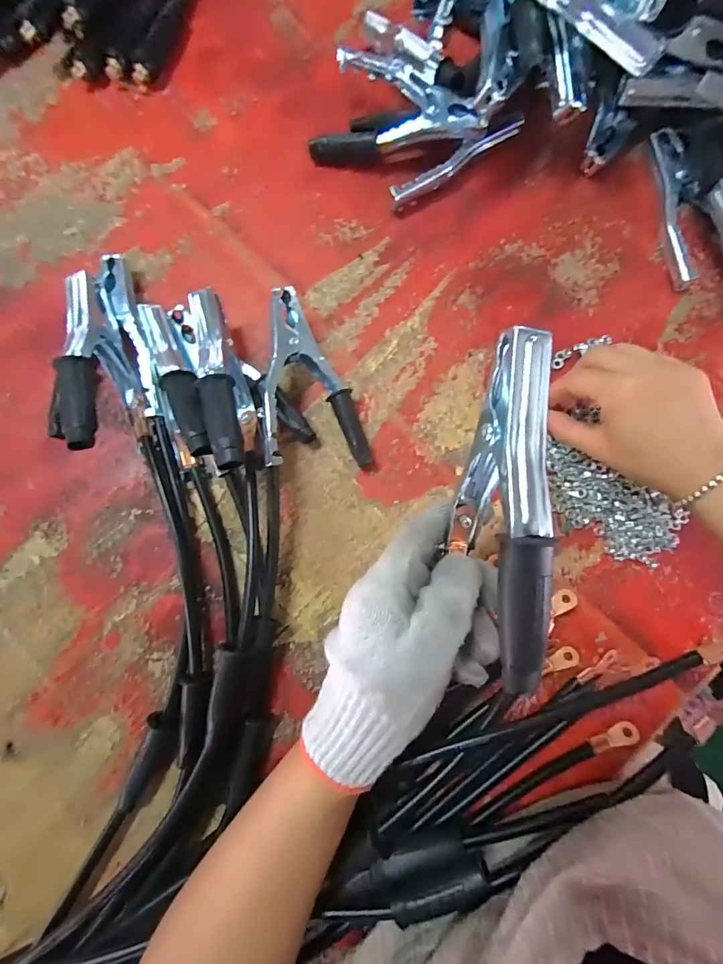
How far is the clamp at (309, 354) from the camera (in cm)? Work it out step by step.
Edges: (278, 288), (277, 465)
Real size ≈ 13.6 cm
Size in pixels = √((278 - 277)² + (465 - 288)²) = 177 px
Focal length ≈ 420 px
Depth = focal length · real size / size in pixels = 420 · 13.6 / 177 = 32.3 cm
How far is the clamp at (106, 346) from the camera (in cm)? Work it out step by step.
Edges: (104, 256), (140, 438)
Real size ≈ 13.5 cm
Size in pixels = √((140 - 104)² + (438 - 256)²) = 186 px
Depth = focal length · real size / size in pixels = 420 · 13.5 / 186 = 30.5 cm
